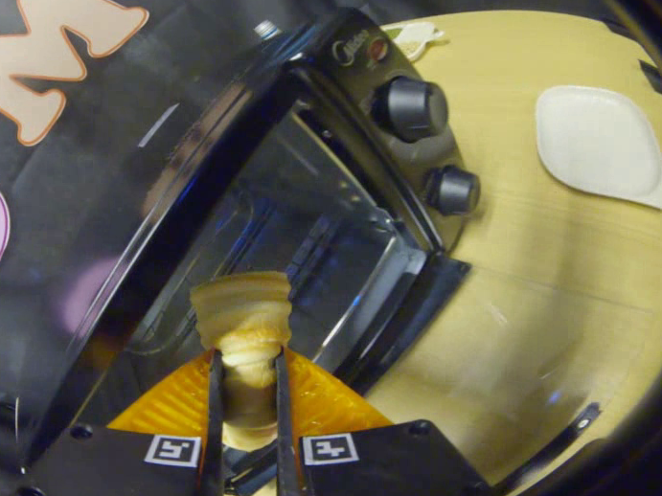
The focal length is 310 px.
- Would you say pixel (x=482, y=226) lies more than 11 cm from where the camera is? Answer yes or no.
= Yes.
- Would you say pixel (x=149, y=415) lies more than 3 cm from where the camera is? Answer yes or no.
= Yes.
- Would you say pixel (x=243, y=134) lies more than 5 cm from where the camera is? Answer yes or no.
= Yes.
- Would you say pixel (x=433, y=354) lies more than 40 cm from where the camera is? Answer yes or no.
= No.
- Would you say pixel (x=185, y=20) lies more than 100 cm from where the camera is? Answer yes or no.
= No.
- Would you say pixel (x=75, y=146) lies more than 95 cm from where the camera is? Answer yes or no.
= No.
